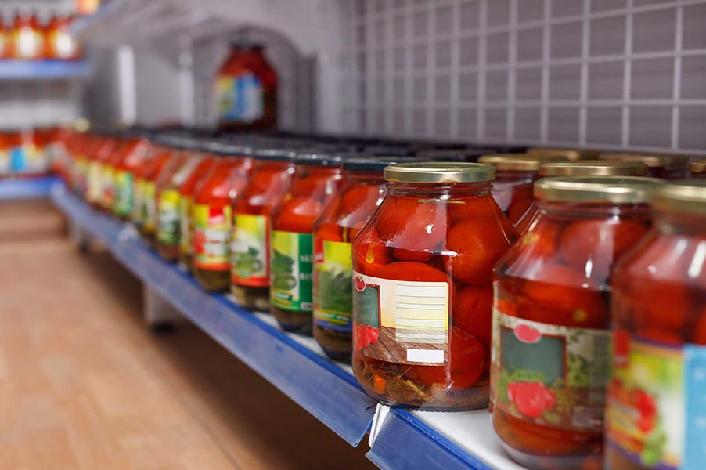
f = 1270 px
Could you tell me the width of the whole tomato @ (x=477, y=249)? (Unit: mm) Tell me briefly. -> Probably around 42 mm.
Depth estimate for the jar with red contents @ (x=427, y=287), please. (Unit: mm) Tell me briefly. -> Around 949 mm.
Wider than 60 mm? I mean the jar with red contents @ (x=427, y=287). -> yep
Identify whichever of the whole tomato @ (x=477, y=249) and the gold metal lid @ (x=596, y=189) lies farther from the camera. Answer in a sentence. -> The whole tomato is the farther one.
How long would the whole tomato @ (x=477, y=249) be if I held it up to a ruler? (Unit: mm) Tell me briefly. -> Roughly 59 mm.
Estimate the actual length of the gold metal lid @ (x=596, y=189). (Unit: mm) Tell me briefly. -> 82 mm end to end.
